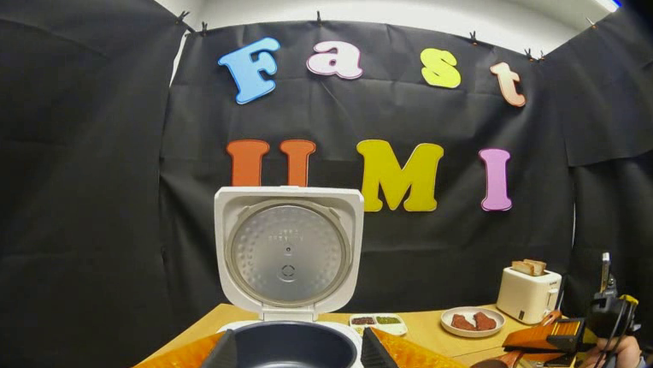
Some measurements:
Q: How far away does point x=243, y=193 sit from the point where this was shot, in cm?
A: Approximately 38 cm
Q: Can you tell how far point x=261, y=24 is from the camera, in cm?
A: Approximately 101 cm
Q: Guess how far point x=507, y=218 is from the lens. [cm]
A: Approximately 94 cm
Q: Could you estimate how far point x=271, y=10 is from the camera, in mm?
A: Approximately 1046 mm
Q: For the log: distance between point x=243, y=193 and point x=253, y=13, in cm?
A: Approximately 119 cm
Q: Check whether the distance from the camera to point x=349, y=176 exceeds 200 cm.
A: No
